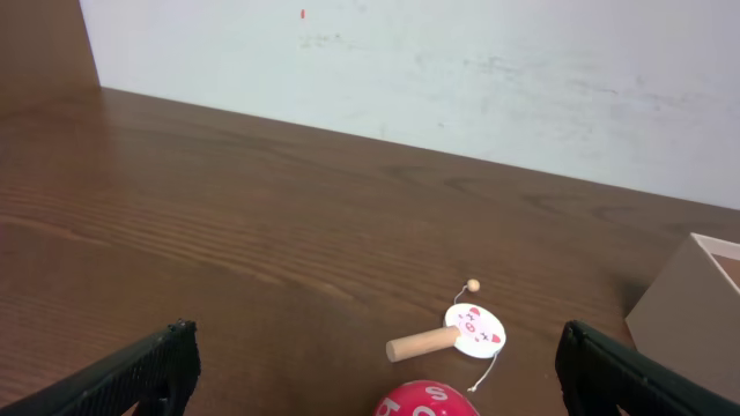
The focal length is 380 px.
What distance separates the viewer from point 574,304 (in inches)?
13.96

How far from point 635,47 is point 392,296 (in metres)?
0.457

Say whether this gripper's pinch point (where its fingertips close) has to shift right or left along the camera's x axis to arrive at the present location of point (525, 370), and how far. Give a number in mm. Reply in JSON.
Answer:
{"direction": "right", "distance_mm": 118}

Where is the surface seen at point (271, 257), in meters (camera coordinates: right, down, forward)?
(-0.095, 0.045, 0.352)

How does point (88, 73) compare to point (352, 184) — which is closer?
point (352, 184)

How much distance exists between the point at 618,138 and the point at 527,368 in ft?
1.376

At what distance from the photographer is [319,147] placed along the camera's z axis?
564mm

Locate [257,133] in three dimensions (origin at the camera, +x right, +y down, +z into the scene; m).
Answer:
(-0.177, -0.116, 0.573)

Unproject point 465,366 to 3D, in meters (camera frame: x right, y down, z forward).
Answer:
(0.069, 0.119, 0.281)

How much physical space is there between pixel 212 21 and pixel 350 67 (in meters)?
0.220

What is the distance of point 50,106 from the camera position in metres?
0.553

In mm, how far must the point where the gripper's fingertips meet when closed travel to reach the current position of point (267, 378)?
191

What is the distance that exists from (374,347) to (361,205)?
197 millimetres

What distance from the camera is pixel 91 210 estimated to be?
0.369 metres

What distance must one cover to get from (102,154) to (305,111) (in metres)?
0.286

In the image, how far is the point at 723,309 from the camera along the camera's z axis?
243 millimetres

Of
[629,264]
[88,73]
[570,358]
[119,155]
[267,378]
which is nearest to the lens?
[570,358]

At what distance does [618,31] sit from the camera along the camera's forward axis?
47.6cm

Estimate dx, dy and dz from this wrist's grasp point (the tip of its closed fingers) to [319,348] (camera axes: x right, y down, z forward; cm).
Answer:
(-3.8, 6.9, 18.2)

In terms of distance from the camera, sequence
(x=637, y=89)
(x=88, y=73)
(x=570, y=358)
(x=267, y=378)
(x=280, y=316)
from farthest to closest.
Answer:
(x=88, y=73)
(x=637, y=89)
(x=280, y=316)
(x=267, y=378)
(x=570, y=358)

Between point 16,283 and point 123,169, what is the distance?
188mm

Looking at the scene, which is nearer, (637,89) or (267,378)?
(267,378)

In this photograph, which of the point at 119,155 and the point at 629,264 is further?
the point at 119,155

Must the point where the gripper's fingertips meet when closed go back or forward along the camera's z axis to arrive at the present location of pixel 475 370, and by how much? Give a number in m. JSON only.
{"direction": "forward", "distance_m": 0.185}

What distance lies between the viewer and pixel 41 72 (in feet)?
1.804

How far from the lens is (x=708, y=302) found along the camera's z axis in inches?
10.10

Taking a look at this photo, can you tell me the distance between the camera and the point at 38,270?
0.981 feet
